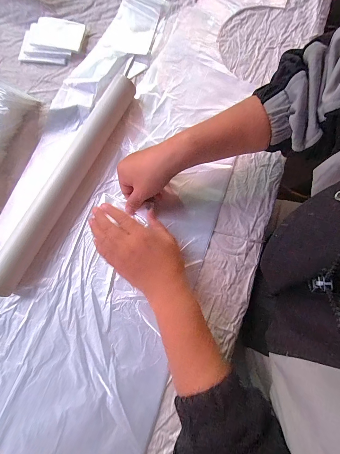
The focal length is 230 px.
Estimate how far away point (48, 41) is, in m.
0.41
